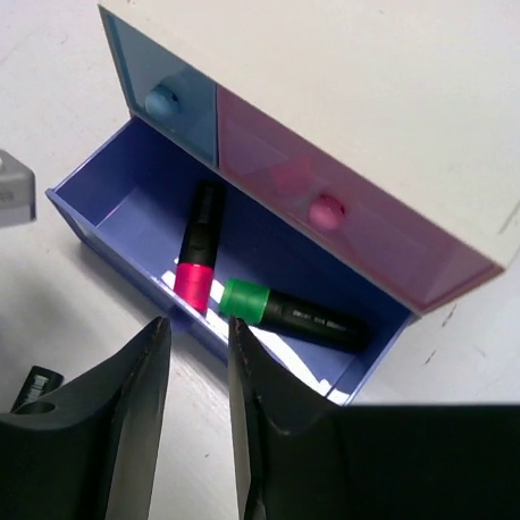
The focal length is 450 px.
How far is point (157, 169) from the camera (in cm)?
37.1
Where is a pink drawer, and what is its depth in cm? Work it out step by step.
Position in the image: (377, 235)
Endpoints: (218, 132), (463, 292)
Size in pixels = sqrt((463 - 218)^2 + (292 - 132)^2) = 293 px
Real size: about 14.8 cm
Distance = focal length * real size / size in pixels = 450 * 14.8 / 293 = 22.7 cm
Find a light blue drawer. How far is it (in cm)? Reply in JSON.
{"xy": [173, 95], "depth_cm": 24.7}
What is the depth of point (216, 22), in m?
0.22
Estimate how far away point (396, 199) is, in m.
0.19
